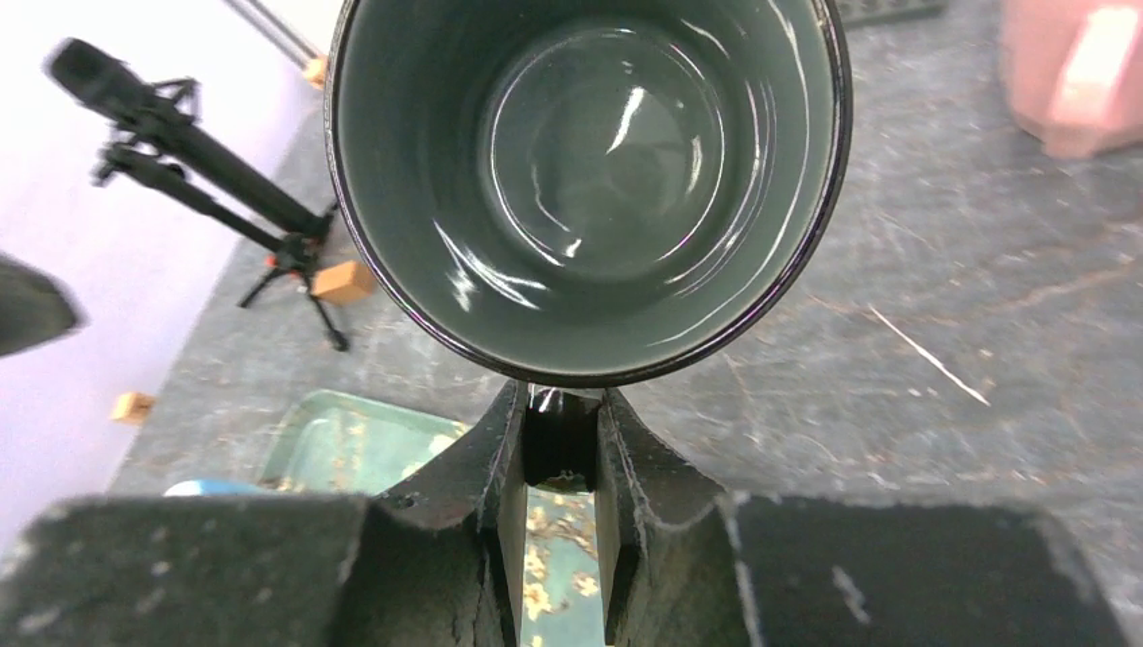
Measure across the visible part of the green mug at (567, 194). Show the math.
Real span ≈ 8.9 cm
Edges: (338, 194), (837, 194)
Apparent span = 837 - 338 = 499 px
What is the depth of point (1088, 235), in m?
0.265
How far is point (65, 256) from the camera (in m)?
0.631
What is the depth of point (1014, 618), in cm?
3.1
